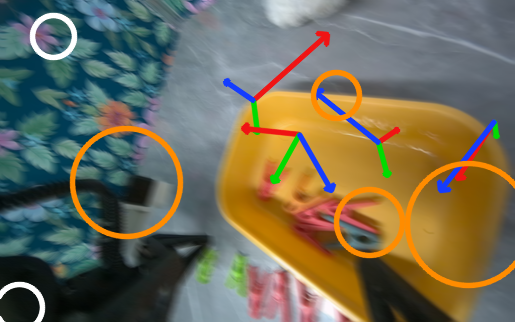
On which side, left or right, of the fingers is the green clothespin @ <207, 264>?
Left
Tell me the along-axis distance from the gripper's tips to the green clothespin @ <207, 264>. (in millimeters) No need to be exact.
116 mm
